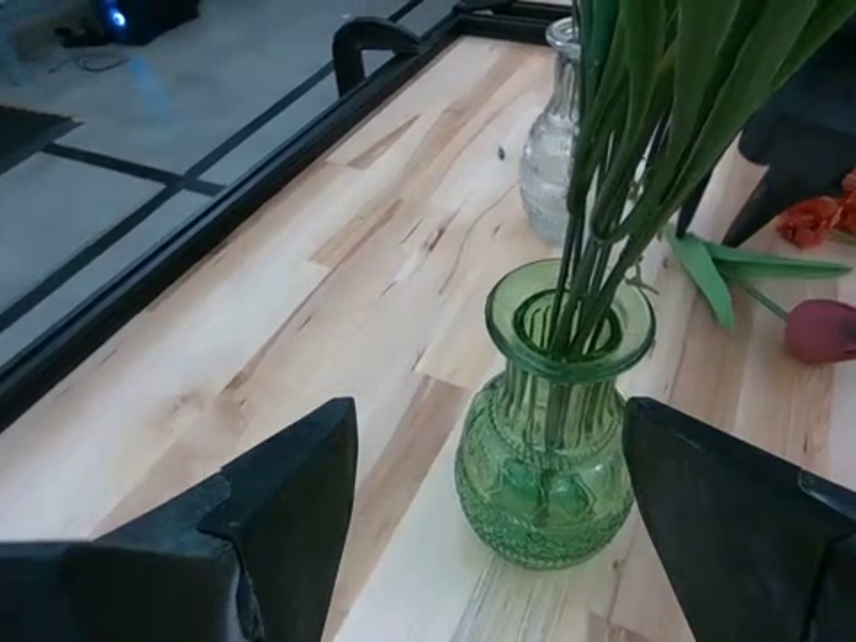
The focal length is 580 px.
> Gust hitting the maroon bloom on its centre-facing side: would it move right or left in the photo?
right
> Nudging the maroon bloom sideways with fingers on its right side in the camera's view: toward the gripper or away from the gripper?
toward the gripper
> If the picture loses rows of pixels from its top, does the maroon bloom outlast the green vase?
no
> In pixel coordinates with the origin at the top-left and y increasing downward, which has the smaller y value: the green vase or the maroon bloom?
the maroon bloom
